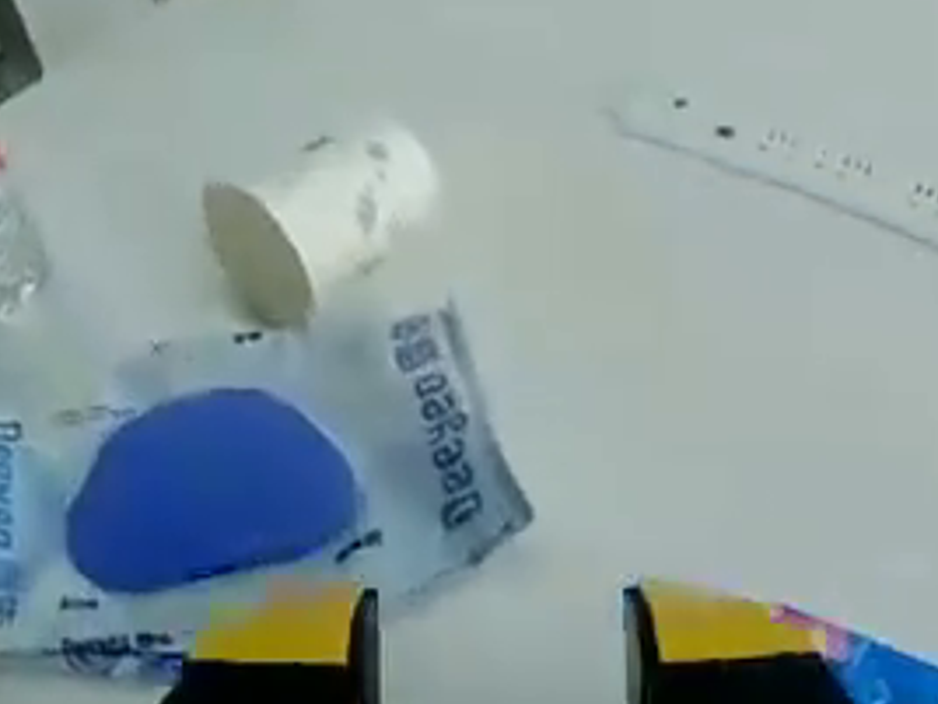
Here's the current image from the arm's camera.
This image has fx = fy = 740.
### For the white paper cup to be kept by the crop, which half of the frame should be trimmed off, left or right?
Right

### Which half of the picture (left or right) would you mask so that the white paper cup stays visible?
Right

